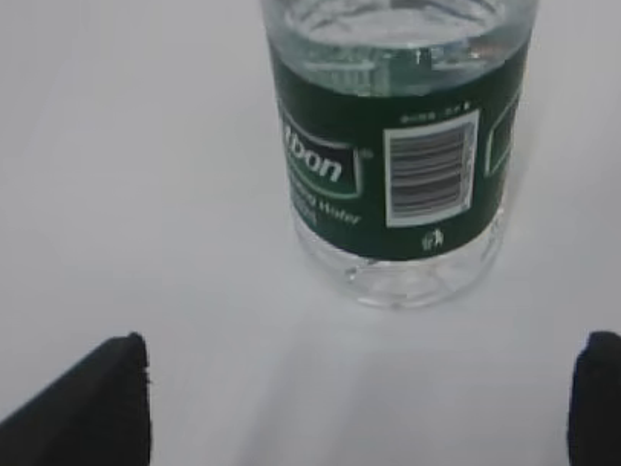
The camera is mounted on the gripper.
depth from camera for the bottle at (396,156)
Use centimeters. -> 16.0cm
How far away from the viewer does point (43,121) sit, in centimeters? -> 27.9cm
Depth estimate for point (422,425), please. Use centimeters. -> 18.6cm
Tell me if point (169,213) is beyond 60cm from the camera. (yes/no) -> no
